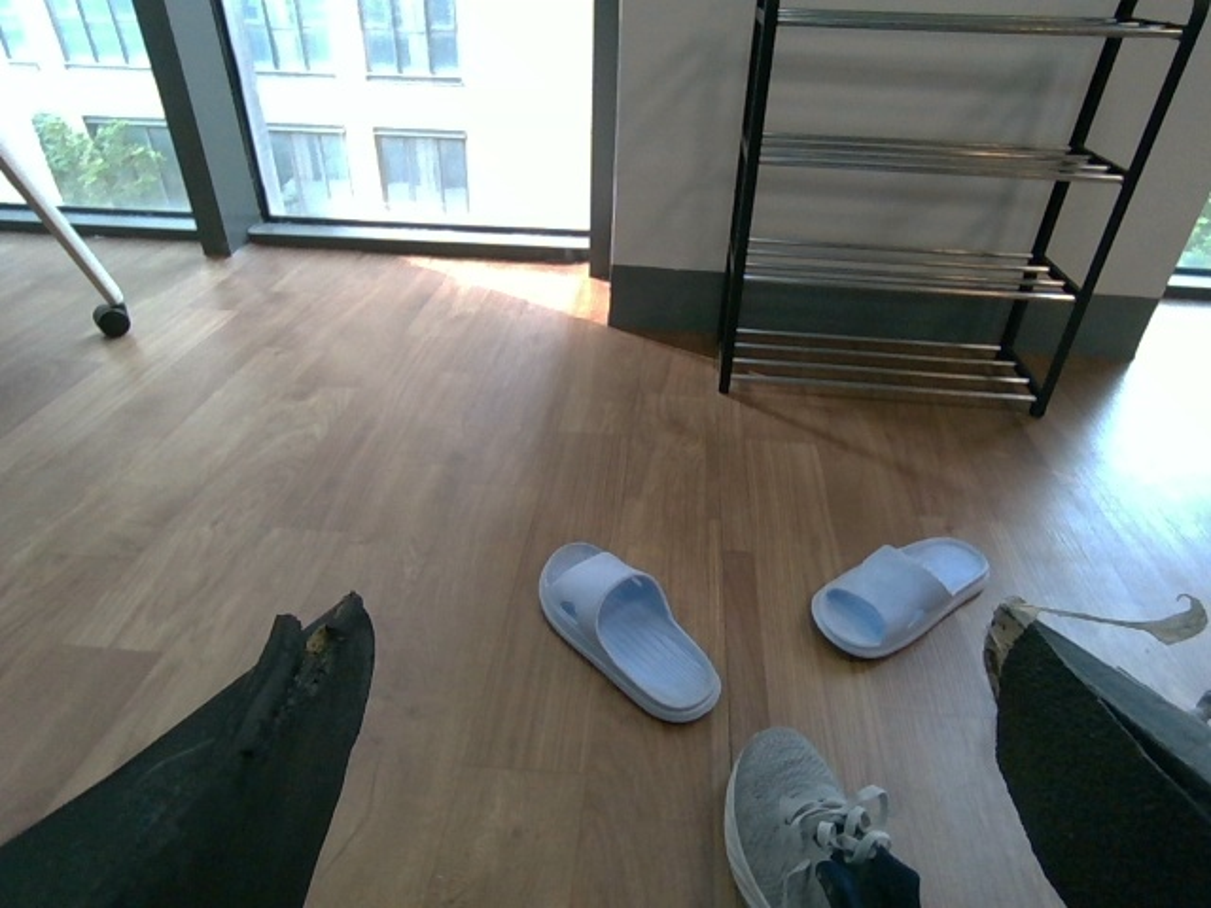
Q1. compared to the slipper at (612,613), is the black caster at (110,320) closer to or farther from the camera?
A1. farther

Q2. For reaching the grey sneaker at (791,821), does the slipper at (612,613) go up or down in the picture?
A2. down

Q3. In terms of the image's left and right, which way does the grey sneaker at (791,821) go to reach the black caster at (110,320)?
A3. left

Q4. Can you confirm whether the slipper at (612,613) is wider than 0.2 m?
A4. no

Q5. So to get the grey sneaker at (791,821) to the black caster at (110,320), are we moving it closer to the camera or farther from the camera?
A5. farther

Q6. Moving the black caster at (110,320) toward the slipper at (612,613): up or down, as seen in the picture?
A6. down

